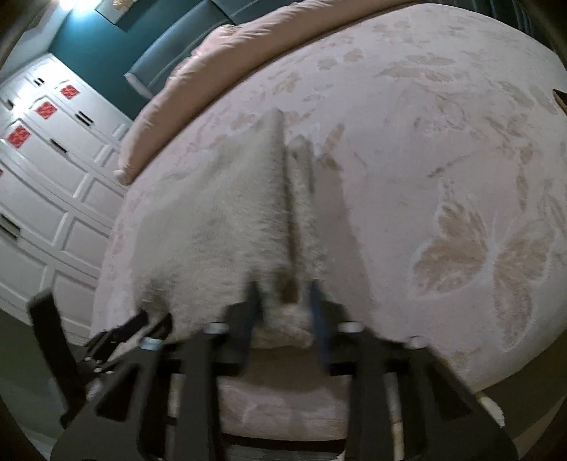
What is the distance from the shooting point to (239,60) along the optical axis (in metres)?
0.576

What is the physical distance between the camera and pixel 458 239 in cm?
11.3

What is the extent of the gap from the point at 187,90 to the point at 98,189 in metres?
1.191

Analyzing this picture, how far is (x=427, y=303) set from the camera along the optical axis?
110 mm

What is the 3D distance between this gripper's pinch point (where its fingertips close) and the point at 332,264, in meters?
0.049

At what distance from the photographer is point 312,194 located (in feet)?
0.666

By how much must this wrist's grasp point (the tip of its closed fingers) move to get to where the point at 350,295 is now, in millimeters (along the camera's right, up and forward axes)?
(46, -8, 13)

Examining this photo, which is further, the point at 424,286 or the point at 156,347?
the point at 424,286

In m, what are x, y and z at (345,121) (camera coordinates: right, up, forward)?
(0.073, 0.130, 0.227)

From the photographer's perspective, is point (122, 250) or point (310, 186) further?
point (122, 250)

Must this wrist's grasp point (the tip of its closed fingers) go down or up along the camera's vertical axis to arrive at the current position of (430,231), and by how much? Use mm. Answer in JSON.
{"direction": "up", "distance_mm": 36}

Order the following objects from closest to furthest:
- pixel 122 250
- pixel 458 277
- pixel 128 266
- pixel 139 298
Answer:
pixel 458 277, pixel 139 298, pixel 128 266, pixel 122 250

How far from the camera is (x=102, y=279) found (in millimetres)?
520

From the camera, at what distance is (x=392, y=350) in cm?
6.4

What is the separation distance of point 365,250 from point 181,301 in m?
0.142

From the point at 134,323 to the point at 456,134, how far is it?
0.322m

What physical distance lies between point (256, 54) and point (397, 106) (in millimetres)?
638

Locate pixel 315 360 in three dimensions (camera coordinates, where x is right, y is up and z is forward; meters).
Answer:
(0.022, -0.091, 0.133)

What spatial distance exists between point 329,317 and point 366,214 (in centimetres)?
10.4

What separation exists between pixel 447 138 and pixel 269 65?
25.24 inches

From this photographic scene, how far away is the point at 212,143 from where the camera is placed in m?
0.421

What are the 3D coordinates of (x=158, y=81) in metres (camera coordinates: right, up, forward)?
(-1.030, 1.239, 1.256)

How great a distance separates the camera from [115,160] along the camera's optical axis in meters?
1.385

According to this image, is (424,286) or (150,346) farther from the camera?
(424,286)

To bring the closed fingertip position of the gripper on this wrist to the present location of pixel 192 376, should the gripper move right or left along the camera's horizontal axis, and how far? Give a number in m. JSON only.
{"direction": "left", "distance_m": 0.029}

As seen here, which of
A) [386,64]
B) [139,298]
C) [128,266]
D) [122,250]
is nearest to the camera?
[139,298]

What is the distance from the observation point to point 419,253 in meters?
0.127
